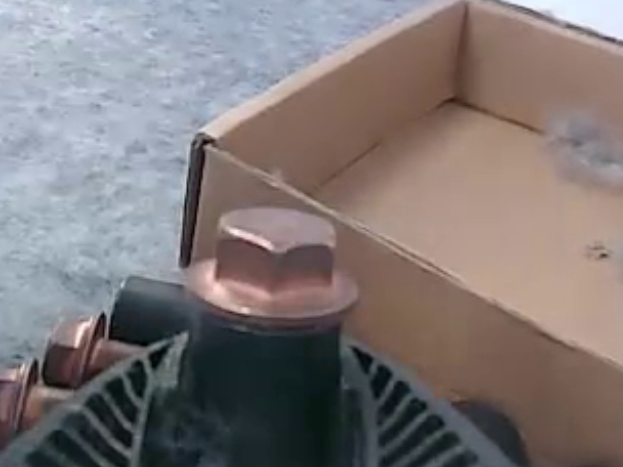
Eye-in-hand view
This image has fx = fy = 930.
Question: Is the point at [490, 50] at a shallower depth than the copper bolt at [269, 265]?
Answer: no

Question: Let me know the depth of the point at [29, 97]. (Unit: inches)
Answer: about 12.9 in

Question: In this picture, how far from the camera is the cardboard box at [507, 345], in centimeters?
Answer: about 21.4 cm

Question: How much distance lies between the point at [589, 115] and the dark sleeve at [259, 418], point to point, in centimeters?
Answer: about 27.2 cm

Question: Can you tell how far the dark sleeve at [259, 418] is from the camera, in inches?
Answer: about 4.6 in

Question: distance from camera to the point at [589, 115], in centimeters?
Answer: about 35.4 cm

